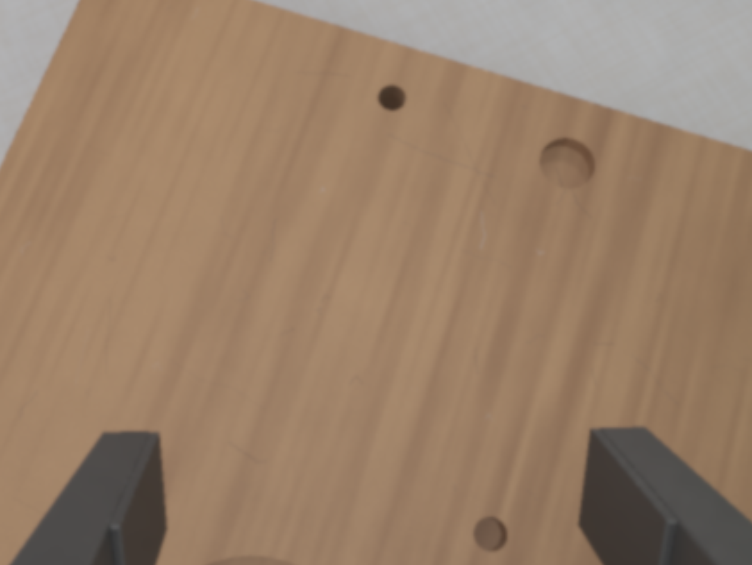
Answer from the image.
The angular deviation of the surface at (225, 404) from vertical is 90°.
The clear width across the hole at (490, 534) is 6 mm.
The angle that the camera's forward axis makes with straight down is 18°.
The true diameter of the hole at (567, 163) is 11 mm.
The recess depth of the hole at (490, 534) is 5 mm.
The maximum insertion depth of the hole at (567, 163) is 3 mm.
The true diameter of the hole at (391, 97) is 6 mm.
